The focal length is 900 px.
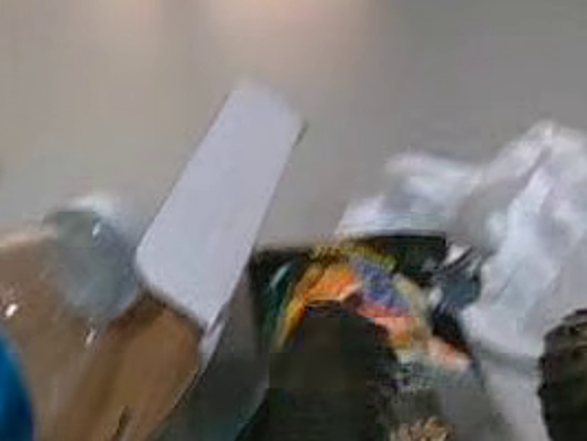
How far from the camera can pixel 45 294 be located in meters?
0.215

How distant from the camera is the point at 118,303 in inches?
9.14

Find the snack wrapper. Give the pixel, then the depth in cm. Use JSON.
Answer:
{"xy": [424, 437], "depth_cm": 17.0}

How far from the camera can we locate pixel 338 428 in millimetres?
74

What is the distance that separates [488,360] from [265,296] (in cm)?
6.2

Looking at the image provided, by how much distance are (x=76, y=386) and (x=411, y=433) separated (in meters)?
0.079

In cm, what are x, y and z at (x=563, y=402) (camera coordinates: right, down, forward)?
(2.7, 1.8, 8.6)

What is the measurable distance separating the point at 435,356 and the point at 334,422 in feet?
0.403

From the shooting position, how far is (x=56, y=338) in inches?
8.17

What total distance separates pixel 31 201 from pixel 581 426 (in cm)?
27.7

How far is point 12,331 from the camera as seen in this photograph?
19.5 cm

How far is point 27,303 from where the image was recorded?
0.207 meters

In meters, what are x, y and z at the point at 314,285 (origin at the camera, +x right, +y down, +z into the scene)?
(0.005, 0.015, 0.208)

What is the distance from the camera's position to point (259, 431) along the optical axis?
0.249 feet

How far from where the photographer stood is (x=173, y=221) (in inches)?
7.39
